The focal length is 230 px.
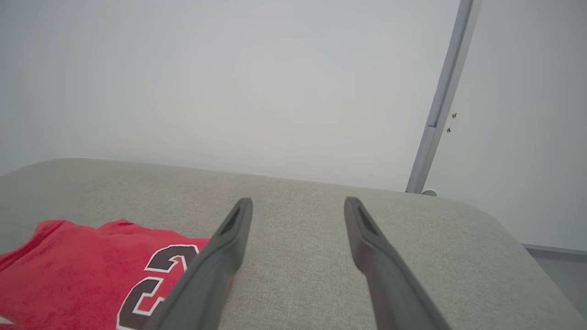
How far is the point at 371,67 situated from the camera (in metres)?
0.518

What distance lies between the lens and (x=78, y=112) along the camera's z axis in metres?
0.653

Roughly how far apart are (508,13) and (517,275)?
1.762 ft

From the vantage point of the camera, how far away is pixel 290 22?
1.622 feet

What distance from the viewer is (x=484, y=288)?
25.6 centimetres

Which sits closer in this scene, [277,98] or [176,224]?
[176,224]

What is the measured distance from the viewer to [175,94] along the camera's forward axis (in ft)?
1.953

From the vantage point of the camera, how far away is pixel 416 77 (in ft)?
1.699

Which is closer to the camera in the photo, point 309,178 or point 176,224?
point 176,224

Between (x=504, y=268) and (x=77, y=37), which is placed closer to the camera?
(x=504, y=268)

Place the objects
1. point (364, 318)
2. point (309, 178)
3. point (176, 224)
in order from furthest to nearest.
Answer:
1. point (309, 178)
2. point (176, 224)
3. point (364, 318)

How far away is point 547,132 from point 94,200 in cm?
102.5

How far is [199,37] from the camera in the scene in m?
0.528

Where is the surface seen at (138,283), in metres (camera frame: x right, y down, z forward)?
(-0.139, 0.109, 0.200)

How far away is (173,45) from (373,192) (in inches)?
22.62

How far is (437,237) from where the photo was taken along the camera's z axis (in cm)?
33.2

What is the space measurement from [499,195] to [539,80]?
0.319 meters

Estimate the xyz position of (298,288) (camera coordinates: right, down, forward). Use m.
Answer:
(0.006, 0.136, 0.244)

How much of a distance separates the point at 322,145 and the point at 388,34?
29.2 cm

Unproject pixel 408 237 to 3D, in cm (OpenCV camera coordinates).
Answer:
(16.8, 10.7, 32.5)

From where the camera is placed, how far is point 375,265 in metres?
0.073

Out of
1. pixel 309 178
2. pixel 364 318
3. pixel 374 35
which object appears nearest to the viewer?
pixel 364 318

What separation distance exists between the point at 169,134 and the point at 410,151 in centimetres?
67.0
